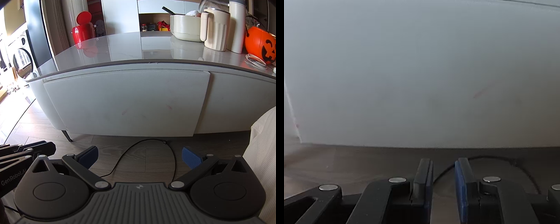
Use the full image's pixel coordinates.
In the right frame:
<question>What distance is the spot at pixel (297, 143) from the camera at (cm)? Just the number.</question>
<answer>61.1</answer>
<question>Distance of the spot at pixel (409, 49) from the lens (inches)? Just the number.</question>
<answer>13.2</answer>
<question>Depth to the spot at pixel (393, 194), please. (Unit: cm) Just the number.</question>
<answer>9.7</answer>
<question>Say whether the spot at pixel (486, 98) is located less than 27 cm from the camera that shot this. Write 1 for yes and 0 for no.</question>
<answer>0</answer>
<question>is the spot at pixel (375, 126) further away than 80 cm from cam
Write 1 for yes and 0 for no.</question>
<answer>0</answer>
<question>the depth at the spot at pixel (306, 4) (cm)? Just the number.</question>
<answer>29.0</answer>
